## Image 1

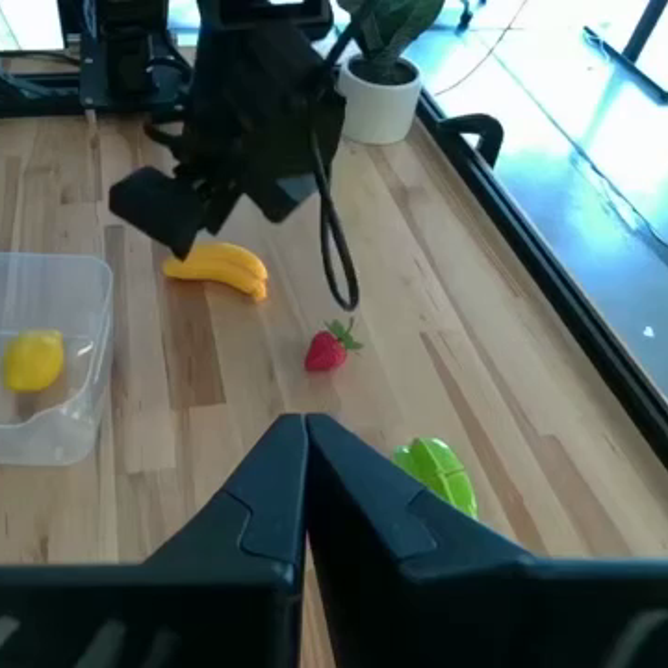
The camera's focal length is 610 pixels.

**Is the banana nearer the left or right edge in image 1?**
left

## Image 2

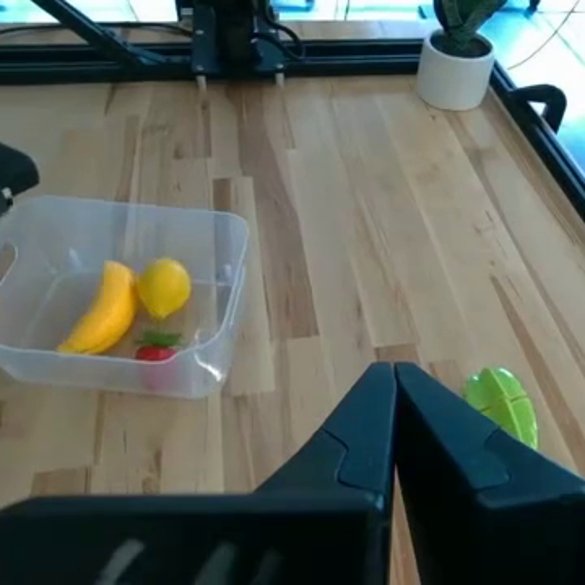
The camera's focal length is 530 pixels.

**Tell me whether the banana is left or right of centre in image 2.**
left

